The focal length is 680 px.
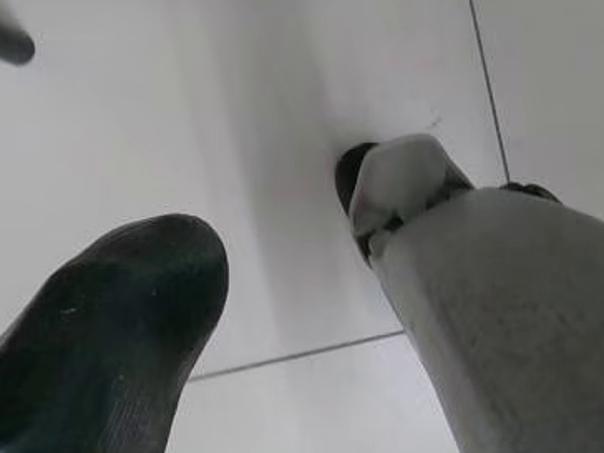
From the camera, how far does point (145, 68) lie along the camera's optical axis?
0.599 m

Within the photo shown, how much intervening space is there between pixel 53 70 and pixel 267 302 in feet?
0.897

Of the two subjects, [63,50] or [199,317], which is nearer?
[199,317]

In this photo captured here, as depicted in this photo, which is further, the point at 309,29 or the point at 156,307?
the point at 309,29

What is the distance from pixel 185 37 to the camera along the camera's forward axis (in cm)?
59.5

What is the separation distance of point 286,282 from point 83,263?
533mm

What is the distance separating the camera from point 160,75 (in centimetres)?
59.9

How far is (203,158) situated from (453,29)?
0.248 meters

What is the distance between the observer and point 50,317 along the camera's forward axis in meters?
0.071

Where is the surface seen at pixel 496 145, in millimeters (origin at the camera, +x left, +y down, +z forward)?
(-174, -72, 595)

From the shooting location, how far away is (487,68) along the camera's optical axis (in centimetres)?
59.0

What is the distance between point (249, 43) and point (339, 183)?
14.3cm

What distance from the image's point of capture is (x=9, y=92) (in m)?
0.612

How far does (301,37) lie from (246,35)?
0.155ft

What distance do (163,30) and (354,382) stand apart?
1.162ft

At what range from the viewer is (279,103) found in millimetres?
596

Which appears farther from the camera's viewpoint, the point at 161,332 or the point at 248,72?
the point at 248,72

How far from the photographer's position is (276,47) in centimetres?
59.2

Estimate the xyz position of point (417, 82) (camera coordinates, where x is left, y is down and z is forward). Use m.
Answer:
(-0.102, -0.127, 0.592)

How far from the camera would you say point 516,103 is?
592 millimetres

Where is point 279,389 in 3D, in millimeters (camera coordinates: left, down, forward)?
(19, 147, 628)
